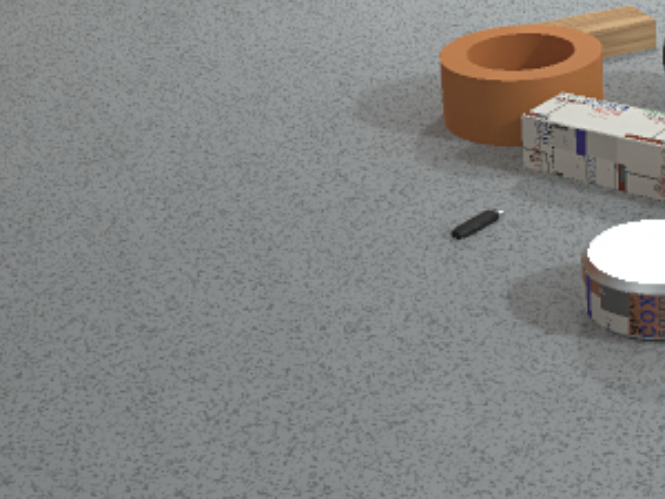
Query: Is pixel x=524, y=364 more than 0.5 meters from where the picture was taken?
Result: Yes
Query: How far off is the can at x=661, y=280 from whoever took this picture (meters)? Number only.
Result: 0.885
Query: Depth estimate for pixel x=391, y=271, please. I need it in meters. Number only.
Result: 1.001
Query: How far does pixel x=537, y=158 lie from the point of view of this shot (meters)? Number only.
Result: 1.107
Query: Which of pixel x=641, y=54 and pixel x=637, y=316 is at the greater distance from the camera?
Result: pixel x=641, y=54
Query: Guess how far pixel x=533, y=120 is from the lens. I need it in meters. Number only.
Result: 1.097
